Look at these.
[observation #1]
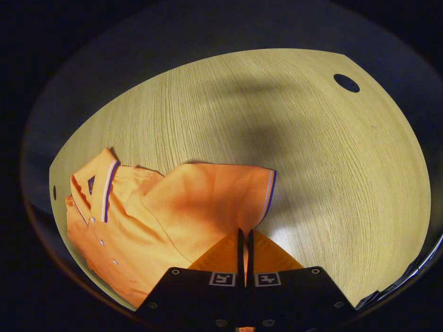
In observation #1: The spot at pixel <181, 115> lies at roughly 19.4 cm from the camera.
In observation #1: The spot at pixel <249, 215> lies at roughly 14.5 cm from the camera.
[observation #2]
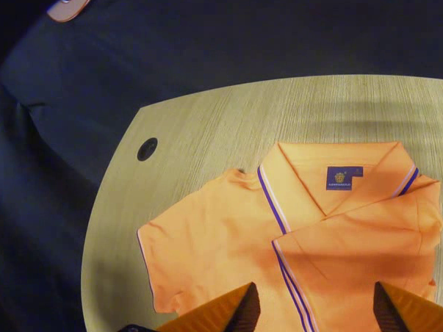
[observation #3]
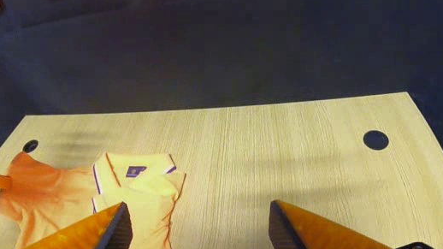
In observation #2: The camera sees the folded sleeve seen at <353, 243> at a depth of 19.2 cm.
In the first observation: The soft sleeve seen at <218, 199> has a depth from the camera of 15.7 cm.
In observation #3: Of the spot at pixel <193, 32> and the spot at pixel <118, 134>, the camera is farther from the spot at pixel <118, 134>.
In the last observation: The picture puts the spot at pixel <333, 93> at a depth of 59.2 cm.
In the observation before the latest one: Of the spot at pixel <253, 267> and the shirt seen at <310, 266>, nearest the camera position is the shirt seen at <310, 266>.
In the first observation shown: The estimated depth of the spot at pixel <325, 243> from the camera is 12.0 cm.
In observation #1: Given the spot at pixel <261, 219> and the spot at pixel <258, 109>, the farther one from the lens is the spot at pixel <258, 109>.
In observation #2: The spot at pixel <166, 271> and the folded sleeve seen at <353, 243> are 24.3 cm apart.
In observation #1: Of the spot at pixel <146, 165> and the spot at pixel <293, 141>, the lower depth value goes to the spot at pixel <293, 141>.
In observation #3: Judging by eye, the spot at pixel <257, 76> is 56.5 cm from the camera.
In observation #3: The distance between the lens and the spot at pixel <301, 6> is 40.6 cm.
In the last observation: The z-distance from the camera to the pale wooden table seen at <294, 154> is 52.5 cm.
